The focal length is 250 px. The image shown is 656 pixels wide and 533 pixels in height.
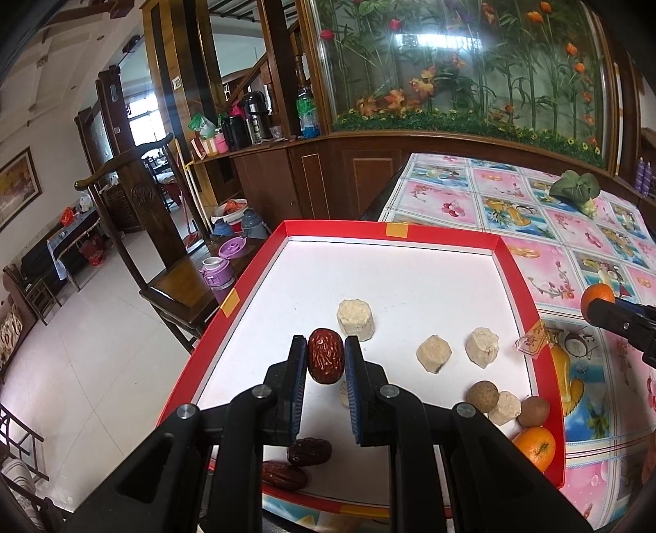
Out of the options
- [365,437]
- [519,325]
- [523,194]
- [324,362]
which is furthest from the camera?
[523,194]

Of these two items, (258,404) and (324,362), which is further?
(324,362)

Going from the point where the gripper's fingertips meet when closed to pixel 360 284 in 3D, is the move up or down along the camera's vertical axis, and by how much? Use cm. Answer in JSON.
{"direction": "up", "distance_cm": 2.8}

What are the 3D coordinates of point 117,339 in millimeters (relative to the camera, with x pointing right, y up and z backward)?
(-1482, -443, -1307)

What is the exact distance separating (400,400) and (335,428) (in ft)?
0.29

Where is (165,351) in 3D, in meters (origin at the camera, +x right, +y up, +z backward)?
(-0.907, -0.419, -1.177)

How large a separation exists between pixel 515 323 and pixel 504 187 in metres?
0.40

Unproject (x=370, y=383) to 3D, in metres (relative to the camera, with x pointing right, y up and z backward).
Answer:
(0.016, -0.039, -0.086)

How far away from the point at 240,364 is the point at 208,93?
7.100 feet

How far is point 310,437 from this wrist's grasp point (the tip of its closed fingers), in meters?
0.07

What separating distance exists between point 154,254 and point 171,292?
193.3cm

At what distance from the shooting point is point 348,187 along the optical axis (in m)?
1.48

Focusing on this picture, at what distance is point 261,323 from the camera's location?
21.6cm

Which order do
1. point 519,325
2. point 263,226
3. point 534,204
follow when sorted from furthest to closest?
point 263,226
point 534,204
point 519,325

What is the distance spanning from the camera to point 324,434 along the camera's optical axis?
139mm

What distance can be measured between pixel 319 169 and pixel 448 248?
4.293ft

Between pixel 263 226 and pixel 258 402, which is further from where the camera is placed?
pixel 263 226

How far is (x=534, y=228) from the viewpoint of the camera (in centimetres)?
29.4

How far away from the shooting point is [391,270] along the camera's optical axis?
25.1cm

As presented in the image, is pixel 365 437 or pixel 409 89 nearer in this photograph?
pixel 365 437

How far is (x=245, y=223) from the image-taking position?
152.5cm

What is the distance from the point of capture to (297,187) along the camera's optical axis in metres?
1.45

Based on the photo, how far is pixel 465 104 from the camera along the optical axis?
3.123ft

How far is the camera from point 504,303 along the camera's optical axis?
20.0 centimetres

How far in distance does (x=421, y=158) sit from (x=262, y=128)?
1.35 meters

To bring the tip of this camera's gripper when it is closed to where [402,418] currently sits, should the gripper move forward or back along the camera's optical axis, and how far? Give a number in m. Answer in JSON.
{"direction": "back", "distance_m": 0.066}

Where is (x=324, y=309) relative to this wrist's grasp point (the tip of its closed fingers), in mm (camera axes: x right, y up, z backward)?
(-1, 7, -91)
